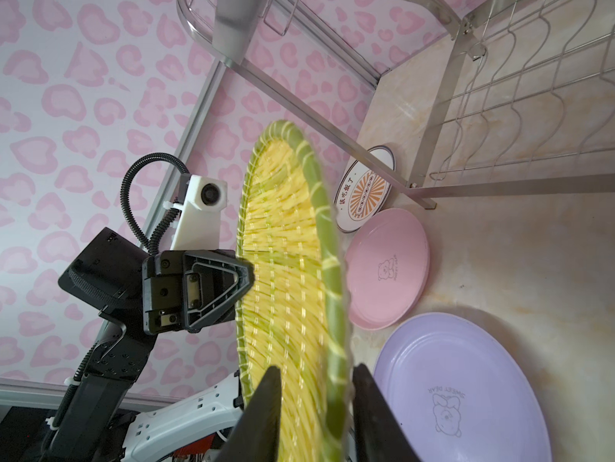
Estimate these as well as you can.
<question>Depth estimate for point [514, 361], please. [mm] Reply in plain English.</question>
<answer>230 millimetres.</answer>
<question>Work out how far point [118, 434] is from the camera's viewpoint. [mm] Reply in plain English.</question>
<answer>Looks like 413 millimetres.</answer>
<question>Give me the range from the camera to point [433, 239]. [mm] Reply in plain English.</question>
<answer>Approximately 391 millimetres.</answer>
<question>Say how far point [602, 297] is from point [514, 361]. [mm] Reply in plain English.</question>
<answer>Approximately 89 millimetres.</answer>
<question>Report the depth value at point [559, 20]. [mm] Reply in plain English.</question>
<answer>Estimated at 335 millimetres.</answer>
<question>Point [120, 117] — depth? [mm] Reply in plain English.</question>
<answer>Close to 595 millimetres.</answer>
